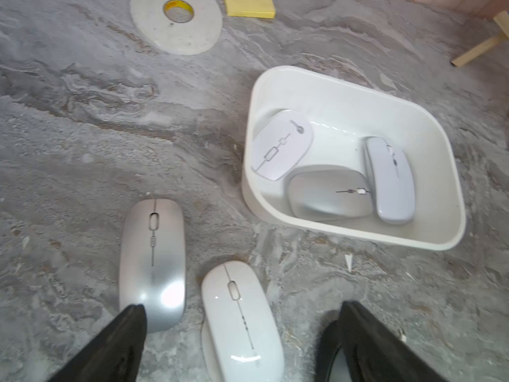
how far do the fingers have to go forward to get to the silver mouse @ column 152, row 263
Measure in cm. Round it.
Roughly 9 cm ahead of the tips.
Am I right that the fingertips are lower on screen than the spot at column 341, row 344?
No.
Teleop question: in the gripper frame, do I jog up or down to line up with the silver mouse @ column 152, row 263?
To aim directly at the silver mouse @ column 152, row 263, the end effector must shift, in its own frame, down.
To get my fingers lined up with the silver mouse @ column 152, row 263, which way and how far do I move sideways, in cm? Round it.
About 8 cm to the left.
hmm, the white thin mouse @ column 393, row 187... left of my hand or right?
Confirmed: right.
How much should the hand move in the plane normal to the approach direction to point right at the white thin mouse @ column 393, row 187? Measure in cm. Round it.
Move the gripper 19 cm to the right and 5 cm down.
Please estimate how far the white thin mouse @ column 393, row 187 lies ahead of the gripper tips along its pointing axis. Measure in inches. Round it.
Something like 7 in.
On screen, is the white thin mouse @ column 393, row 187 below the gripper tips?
No.
